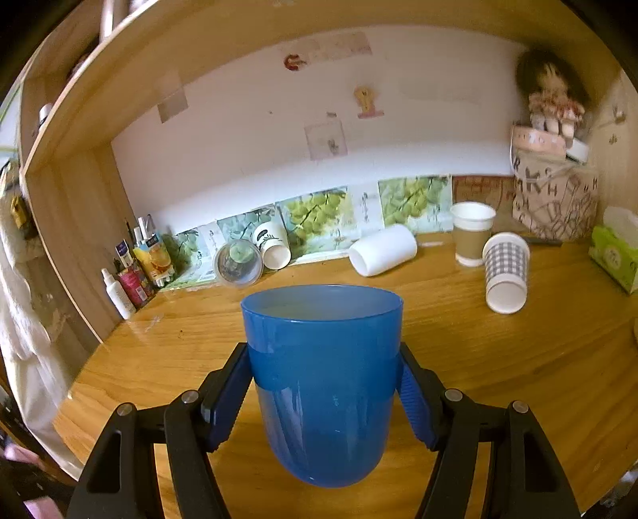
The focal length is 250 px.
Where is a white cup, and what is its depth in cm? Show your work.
Pixel: (269, 236)
Edges: (260, 251), (287, 238)
Size in the image = √((287 - 260)² + (251 - 238)²) = 30 px
Real size ≈ 5.6 cm
Depth = focal length · real size / size in the image = 250 · 5.6 / 30 = 46.7 cm
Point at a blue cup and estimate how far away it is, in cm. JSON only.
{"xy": [324, 345], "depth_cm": 7.6}
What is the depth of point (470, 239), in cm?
30.2
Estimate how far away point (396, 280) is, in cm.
34.5
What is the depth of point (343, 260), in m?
0.427
